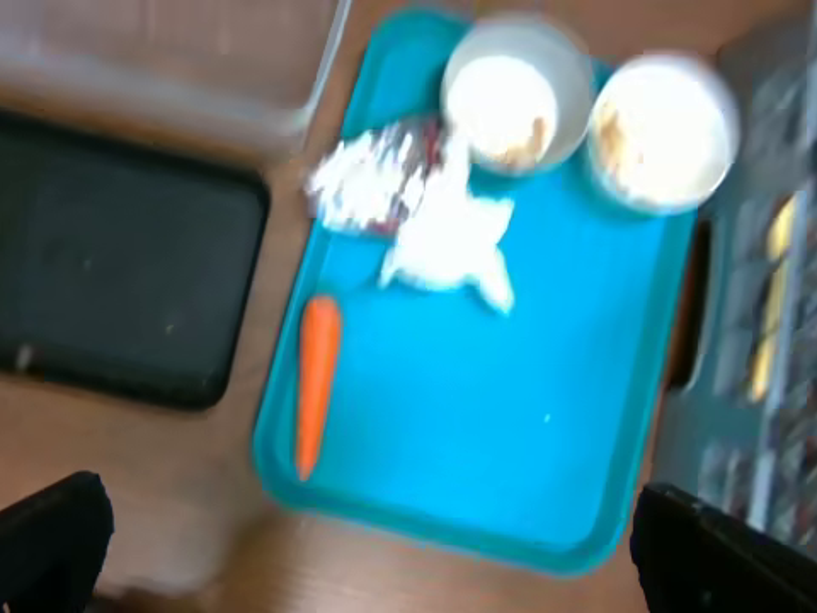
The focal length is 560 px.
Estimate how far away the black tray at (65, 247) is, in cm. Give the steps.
Physical size ≈ 18.9 cm
Edges: (23, 374), (82, 134)
Size in pixels = √((82 - 23)² + (374 - 134)²) = 247 px
Depth = focal length × physical size / size in pixels = 560 × 18.9 / 247 = 42.9 cm
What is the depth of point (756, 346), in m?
0.38
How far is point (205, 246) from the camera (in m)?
0.43
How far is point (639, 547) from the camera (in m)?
0.09
